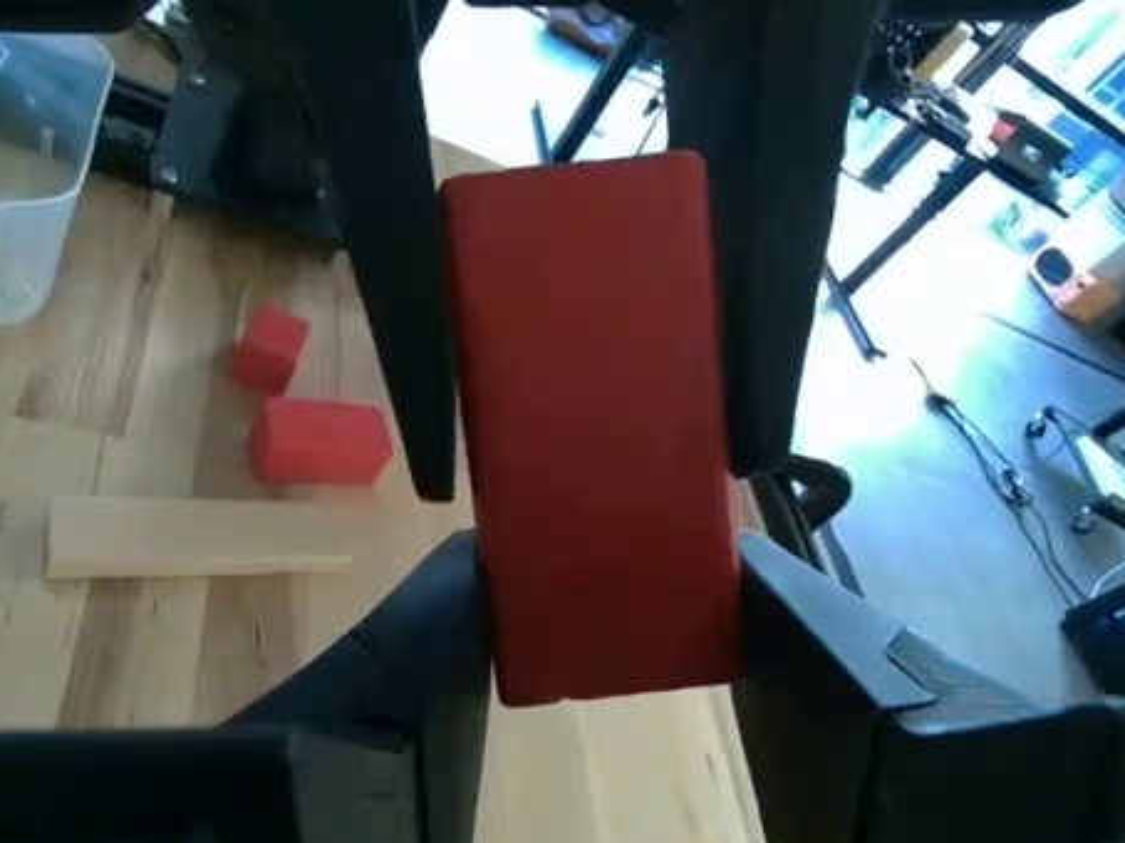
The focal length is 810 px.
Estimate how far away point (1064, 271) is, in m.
4.89
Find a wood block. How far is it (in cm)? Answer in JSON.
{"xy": [578, 239], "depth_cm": 8.6}
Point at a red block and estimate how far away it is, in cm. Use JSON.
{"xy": [320, 440], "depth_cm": 38.6}
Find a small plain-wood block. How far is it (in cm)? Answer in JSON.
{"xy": [117, 536], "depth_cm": 32.7}
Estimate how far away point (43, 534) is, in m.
0.32
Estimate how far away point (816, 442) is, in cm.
253.0
